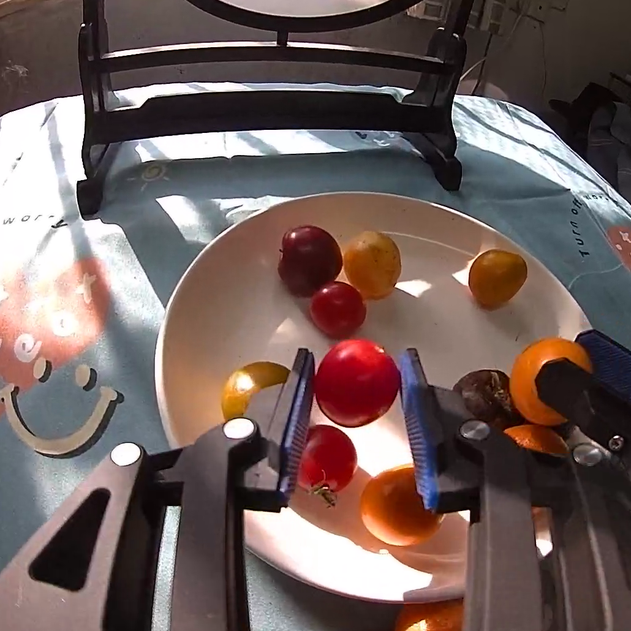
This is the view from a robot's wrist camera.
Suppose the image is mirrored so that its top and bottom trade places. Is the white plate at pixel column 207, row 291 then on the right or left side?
Left.
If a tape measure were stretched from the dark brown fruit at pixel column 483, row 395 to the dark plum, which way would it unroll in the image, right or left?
Left.
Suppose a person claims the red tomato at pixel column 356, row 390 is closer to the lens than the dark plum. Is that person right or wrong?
Right.
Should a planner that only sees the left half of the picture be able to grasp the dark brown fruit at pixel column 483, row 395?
No.
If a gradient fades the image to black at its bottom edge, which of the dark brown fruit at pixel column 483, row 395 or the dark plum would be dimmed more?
The dark brown fruit.
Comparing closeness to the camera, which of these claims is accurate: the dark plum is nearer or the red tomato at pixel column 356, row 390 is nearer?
The red tomato is nearer.
